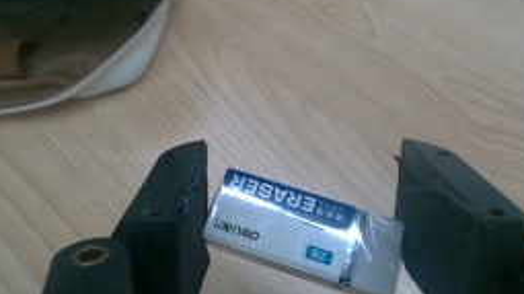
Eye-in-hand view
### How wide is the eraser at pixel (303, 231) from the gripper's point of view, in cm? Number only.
1.5

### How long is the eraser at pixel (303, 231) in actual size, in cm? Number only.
3.6

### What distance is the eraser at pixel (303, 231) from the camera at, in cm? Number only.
8.1

